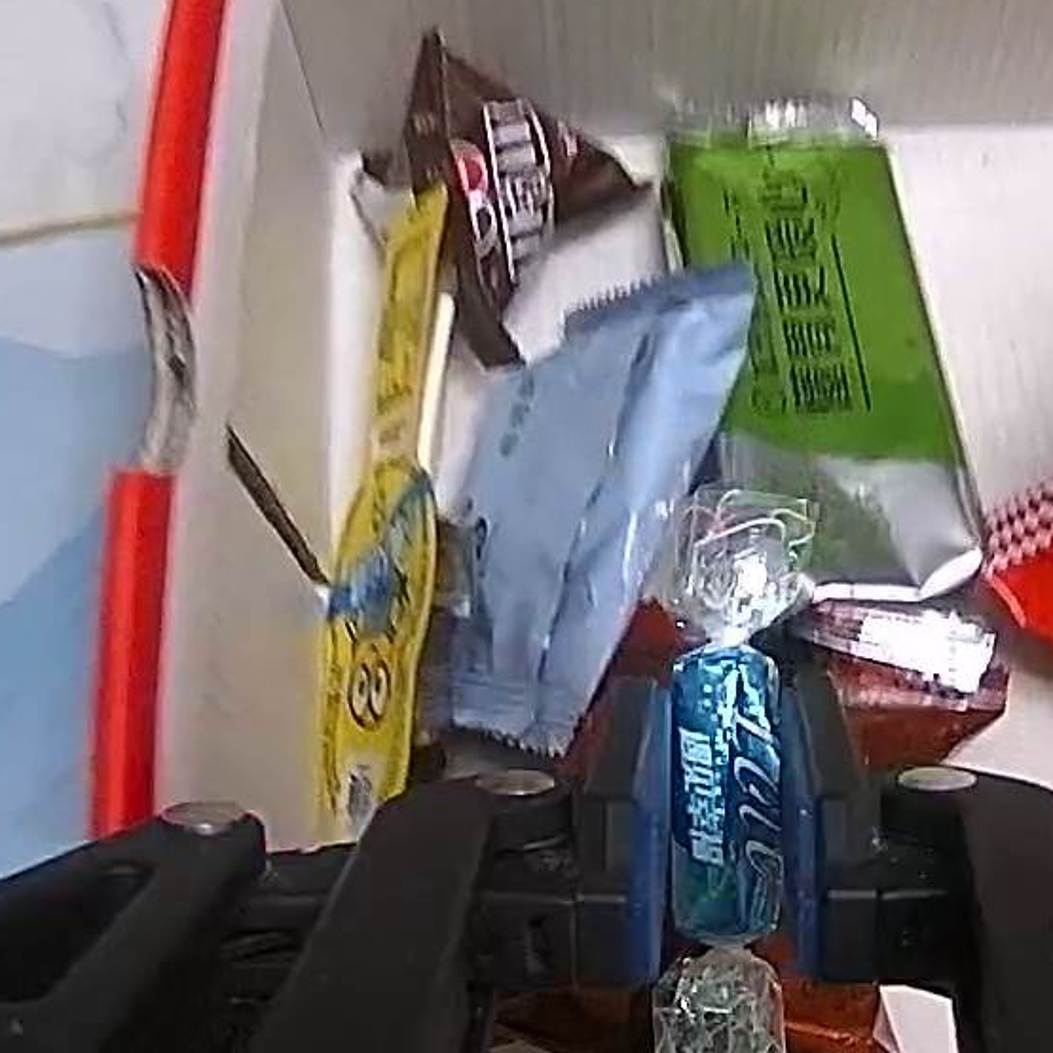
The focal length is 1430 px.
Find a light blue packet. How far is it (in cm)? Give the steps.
Location: (602, 479)
Edges: (465, 731), (663, 275)
Apparent size = √((663 - 465)² + (731 - 275)²) = 497 px
Actual size ≈ 8.6 cm
Depth = focal length × actual size / apparent size = 1430 × 8.6 / 497 = 24.7 cm
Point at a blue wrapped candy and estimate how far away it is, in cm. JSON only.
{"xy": [725, 788], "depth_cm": 13.1}
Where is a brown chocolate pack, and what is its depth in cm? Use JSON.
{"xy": [499, 192], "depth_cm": 26.8}
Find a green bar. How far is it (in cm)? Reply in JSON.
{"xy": [824, 325], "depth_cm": 26.5}
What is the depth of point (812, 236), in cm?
27.7
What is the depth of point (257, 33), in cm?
21.1
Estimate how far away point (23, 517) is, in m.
0.27
